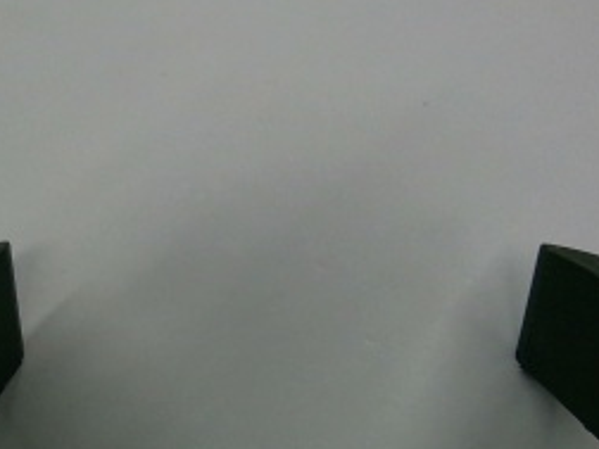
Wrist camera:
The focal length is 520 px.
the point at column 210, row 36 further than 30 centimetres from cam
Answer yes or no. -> no
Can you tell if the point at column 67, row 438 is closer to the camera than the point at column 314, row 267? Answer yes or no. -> yes
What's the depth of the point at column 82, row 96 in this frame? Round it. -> The depth of the point at column 82, row 96 is 12 centimetres.
